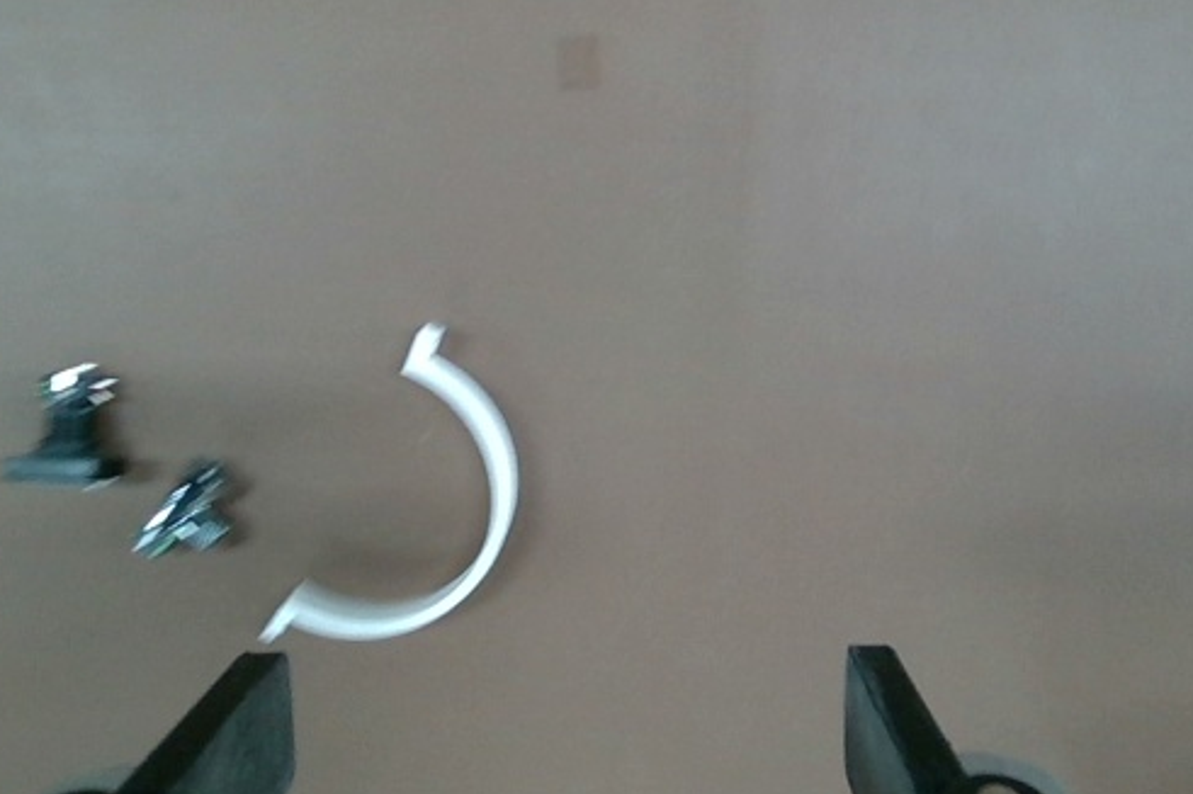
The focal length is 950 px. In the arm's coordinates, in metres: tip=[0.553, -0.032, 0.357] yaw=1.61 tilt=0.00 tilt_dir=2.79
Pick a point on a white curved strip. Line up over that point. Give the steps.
White curved strip: at (314, 608)
Going straight down, the gripper lands at: (613, 370)
Gap right in the picture ~ -0.170 m
Gap up in the picture ~ -0.129 m
Picture right, in the arm's axes = (cos(yaw), sin(yaw)) = (cos(1.61), sin(1.61)) = (-0.039, 0.999)
Picture up, in the arm's axes = (-sin(yaw), cos(yaw)) = (-0.999, -0.039)
Move = gap right * picture right + gap up * picture up = -0.170 * (-0.039, 0.999) + (-0.129) * (-0.999, -0.039) = (0.136, -0.165) m
New position = tip + move = (0.553, -0.032) + (0.136, -0.165) = (0.689, -0.197) m
Distance to move = sqrt(0.136**2 + (-0.165)**2) = 0.214 m
Lined up already (within 0.02 m)? 0.214 >= 0.02, so no
